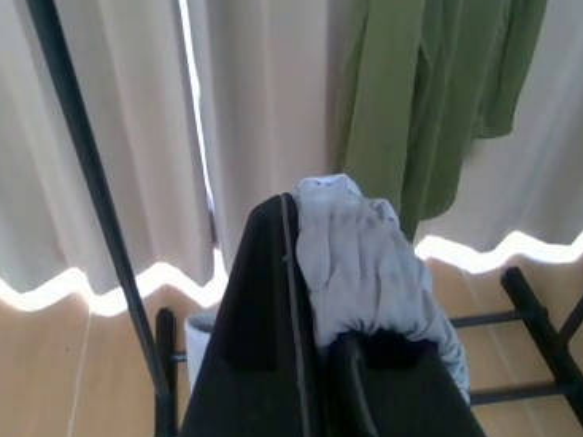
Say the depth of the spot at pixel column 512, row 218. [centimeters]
Roughly 102.3 cm
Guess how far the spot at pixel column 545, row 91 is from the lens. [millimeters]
Roughly 821 mm
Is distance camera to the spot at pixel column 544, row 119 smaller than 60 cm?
No
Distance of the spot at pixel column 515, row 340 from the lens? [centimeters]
Roughly 94.2 cm
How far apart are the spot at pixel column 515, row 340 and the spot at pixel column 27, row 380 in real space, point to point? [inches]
Roughly 33.5 in
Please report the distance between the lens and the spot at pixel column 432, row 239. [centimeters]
Roughly 105.7 cm
